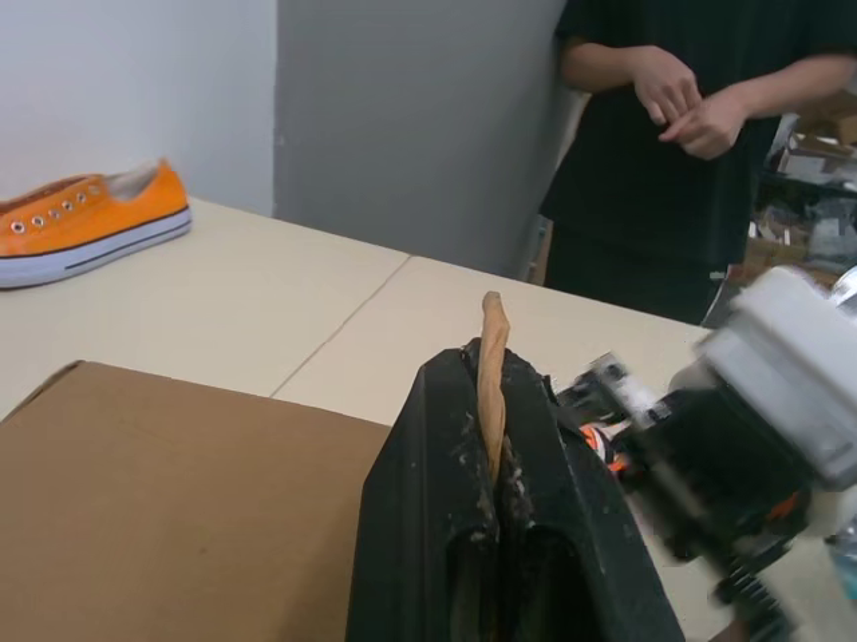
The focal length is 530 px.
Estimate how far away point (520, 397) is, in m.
0.070
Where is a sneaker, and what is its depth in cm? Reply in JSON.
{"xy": [72, 226], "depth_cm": 49.4}
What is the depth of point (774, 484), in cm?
13.2
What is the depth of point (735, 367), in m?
0.119
